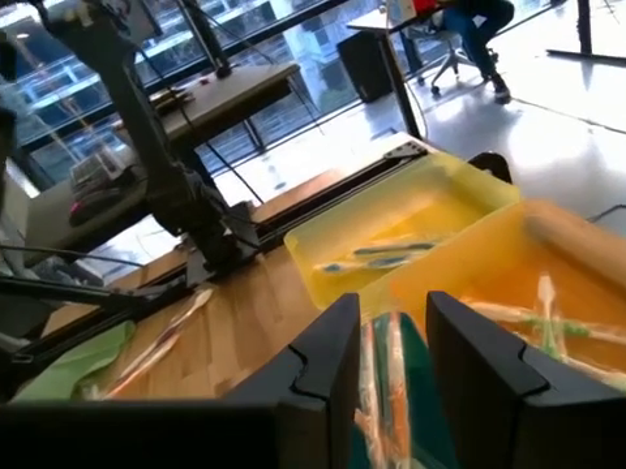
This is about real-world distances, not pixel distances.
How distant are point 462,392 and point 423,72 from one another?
3776 millimetres

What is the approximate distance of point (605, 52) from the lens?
2573mm

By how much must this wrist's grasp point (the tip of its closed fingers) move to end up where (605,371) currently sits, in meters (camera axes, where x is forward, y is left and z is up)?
(0.201, -0.208, -0.090)

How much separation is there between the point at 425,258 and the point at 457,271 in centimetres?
4.3

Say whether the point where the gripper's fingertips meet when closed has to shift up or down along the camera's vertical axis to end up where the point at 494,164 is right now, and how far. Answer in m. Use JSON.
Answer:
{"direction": "up", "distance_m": 0.118}

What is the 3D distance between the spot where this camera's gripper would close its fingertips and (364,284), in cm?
42.2

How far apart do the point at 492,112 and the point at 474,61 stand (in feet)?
1.797

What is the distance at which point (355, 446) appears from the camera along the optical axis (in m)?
0.330

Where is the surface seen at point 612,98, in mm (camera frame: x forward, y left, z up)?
(2202, -1687, 772)

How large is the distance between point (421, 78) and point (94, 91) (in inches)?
99.98

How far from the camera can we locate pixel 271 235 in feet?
2.332

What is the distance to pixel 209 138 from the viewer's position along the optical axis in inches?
43.17

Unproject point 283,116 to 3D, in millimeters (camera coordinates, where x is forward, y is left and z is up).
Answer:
(3628, 241, 1001)

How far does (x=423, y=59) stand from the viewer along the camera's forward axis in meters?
3.471

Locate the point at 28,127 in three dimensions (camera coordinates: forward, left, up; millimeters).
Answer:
(3298, 2067, 785)

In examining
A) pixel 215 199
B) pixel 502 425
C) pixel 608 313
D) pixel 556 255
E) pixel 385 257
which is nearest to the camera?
pixel 502 425

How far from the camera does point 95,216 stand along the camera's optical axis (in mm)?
1012

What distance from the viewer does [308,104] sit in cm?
364.4

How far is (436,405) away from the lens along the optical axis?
12.73 inches

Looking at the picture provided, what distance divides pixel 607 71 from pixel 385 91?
161.4 centimetres

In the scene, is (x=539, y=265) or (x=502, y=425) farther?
(x=539, y=265)

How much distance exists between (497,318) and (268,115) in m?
3.434

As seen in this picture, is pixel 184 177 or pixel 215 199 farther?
pixel 215 199

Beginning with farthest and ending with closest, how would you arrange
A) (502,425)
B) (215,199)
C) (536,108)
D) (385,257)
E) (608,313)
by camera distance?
(536,108)
(215,199)
(385,257)
(608,313)
(502,425)

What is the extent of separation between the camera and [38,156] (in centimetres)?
339.1

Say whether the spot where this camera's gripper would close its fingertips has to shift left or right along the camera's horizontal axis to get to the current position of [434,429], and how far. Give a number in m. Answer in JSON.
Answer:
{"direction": "right", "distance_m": 0.071}

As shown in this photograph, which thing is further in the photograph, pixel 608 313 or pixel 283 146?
pixel 283 146
